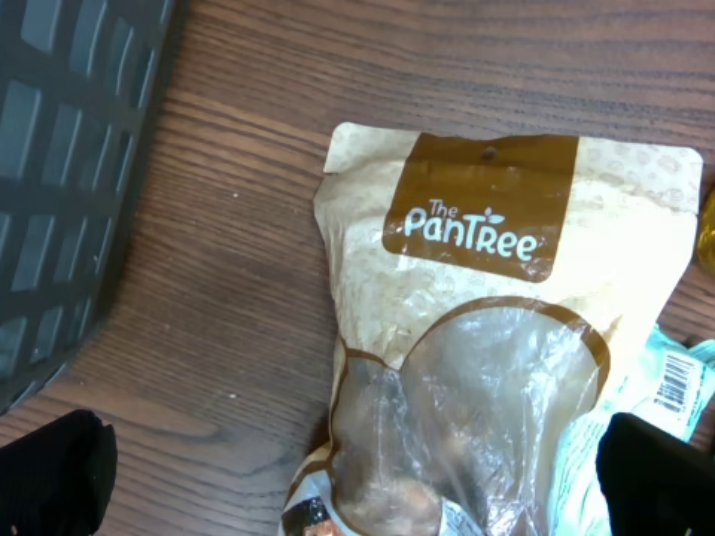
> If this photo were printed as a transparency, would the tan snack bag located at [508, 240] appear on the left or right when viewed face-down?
left
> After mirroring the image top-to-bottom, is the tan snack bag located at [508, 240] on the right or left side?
right
